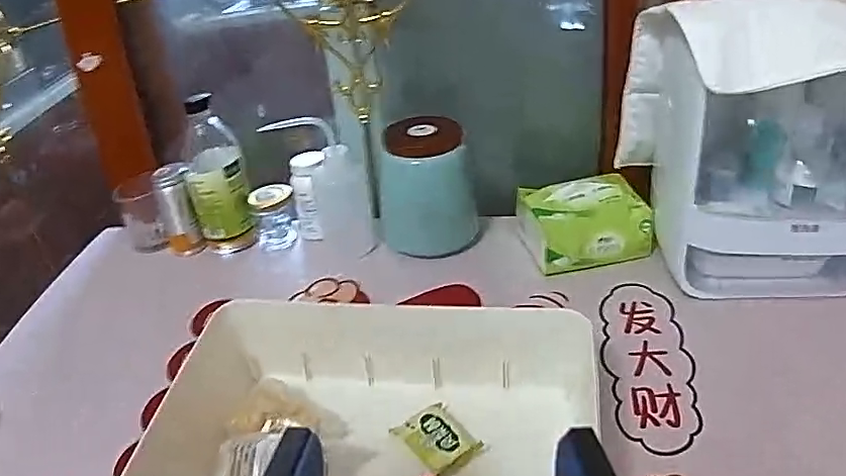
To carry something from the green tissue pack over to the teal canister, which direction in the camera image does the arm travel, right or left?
Left.
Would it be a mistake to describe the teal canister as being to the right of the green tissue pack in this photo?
Yes.
